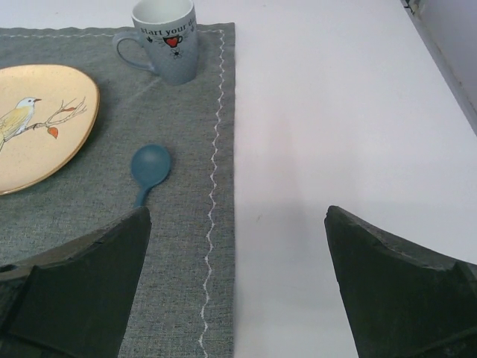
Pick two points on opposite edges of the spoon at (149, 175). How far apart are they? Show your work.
Real size ≈ 3.4 cm
Edge pixels: (133, 175), (167, 175)
Apparent size = 167 - 133 = 34 px
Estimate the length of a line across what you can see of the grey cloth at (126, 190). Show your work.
Real size ≈ 21.2 cm
Edge pixels: (20, 190), (232, 190)
Apparent size = 232 - 20 = 212 px
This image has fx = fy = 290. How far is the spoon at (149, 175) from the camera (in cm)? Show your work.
Depth = focal length × real size / apparent size = 290 × 3.4 / 34 = 29.0 cm
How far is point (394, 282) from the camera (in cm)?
8.4
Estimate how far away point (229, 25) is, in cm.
45.4
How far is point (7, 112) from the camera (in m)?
0.341
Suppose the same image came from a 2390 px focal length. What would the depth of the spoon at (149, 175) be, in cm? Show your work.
Depth = focal length × real size / apparent size = 2390 × 3.4 / 34 = 239.0 cm
